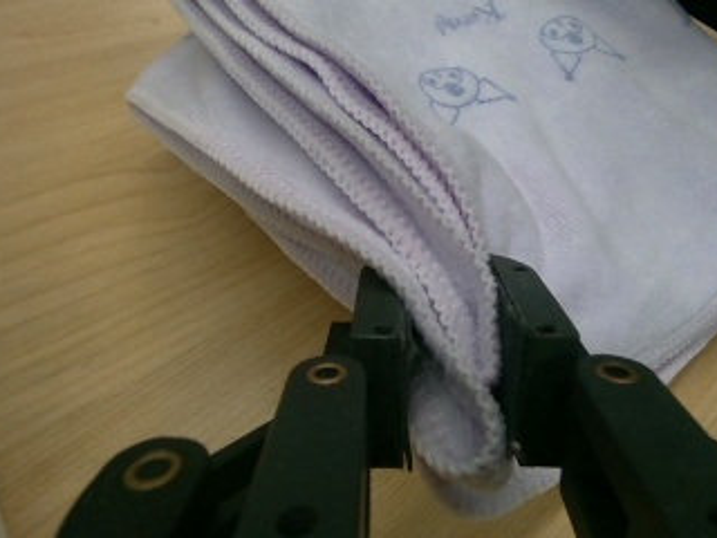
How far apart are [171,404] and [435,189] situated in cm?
10.3

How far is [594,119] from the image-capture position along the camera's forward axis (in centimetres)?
14.8

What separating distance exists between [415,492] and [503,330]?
7.3 cm

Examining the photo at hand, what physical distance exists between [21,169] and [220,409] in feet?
0.405

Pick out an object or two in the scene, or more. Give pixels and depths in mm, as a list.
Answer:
- towel (547, 158): 129 mm

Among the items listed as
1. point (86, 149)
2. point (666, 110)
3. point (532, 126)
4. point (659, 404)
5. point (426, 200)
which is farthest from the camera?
point (86, 149)

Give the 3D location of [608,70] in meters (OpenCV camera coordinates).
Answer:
(0.086, -0.068, 0.161)

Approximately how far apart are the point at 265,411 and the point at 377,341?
0.272 ft

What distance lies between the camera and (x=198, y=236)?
180 millimetres

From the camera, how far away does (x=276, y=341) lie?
0.160 m

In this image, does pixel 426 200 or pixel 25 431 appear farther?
pixel 25 431

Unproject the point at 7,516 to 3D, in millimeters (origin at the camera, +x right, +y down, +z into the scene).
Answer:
(-88, 62, 129)

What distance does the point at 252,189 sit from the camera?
0.105 metres

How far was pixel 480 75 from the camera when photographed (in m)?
0.144

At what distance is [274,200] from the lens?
0.099 m

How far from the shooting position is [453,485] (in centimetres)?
9.2

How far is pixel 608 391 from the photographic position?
0.064m

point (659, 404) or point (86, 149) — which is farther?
point (86, 149)
